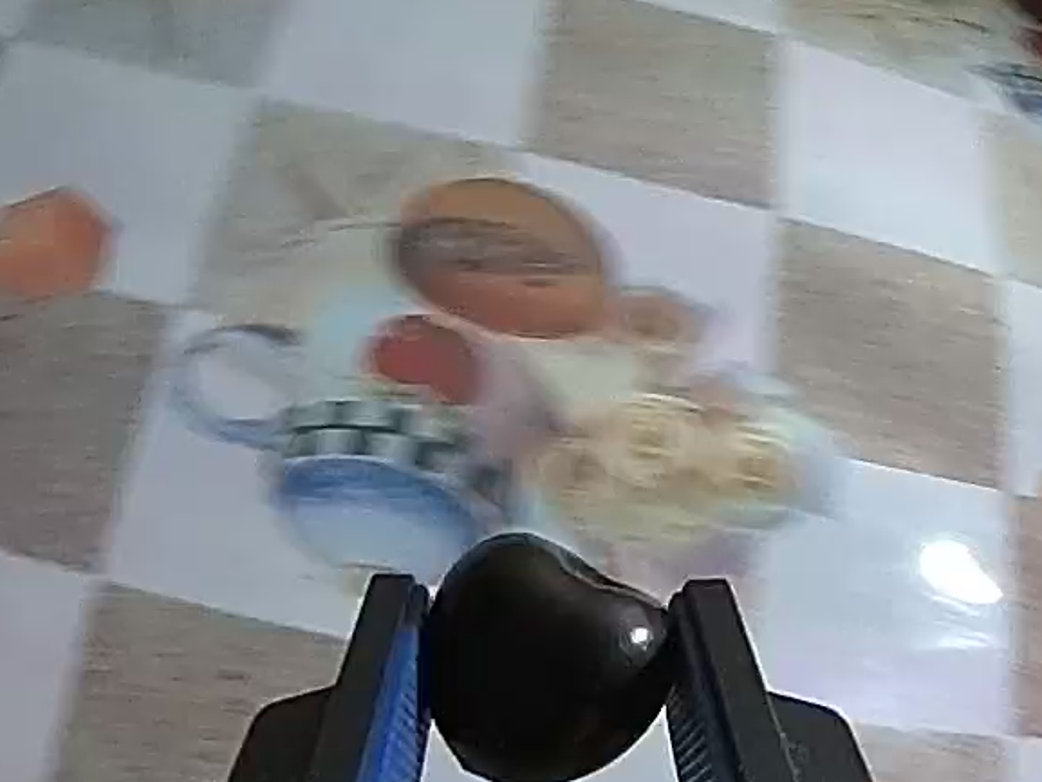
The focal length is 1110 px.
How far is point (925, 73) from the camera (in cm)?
31.6
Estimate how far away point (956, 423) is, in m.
0.26
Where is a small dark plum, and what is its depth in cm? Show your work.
Location: (540, 683)
Edge pixels: (428, 608), (643, 734)
Span in the image = √((643 - 428)² + (734 - 608)²) = 249 px
True span ≈ 2.6 cm
Depth = focal length · true span / span in the image = 1110 · 2.6 / 249 = 11.6 cm
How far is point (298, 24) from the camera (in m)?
0.28
